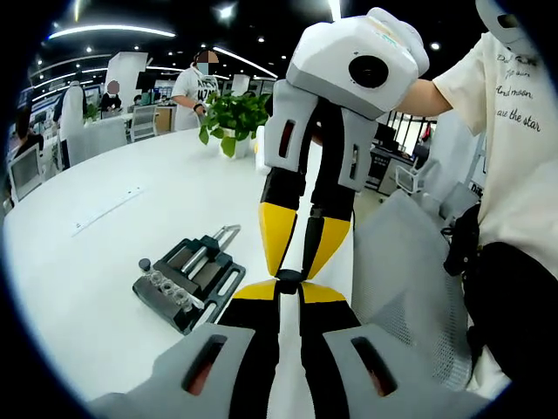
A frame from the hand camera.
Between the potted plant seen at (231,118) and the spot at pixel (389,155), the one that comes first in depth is the potted plant seen at (231,118).
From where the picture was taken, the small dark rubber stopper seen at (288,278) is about 4.5 inches away.
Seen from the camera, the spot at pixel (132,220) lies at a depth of 12.1 inches.
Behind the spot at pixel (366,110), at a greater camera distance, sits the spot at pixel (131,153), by 20.6 inches.
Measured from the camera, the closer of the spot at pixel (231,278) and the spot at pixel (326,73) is the spot at pixel (326,73).
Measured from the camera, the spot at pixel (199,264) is 9.6 inches away.
